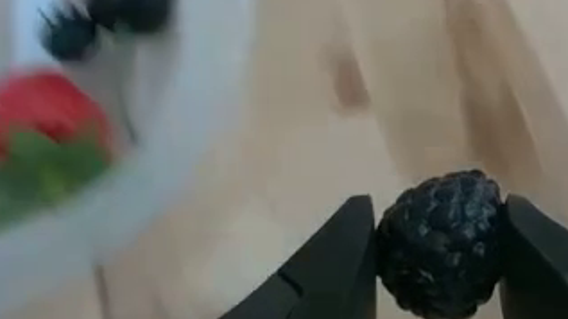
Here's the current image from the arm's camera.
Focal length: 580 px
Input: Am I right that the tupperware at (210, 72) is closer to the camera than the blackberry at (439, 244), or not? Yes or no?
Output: no
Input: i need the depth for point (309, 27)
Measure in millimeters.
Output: Roughly 185 mm from the viewpoint.
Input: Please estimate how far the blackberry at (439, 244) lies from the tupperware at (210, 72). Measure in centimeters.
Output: Best guess: 11 cm.
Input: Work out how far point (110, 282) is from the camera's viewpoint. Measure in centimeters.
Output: Close to 17 cm.
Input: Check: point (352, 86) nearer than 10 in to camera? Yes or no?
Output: yes
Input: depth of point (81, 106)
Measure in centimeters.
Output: About 15 cm from the camera.
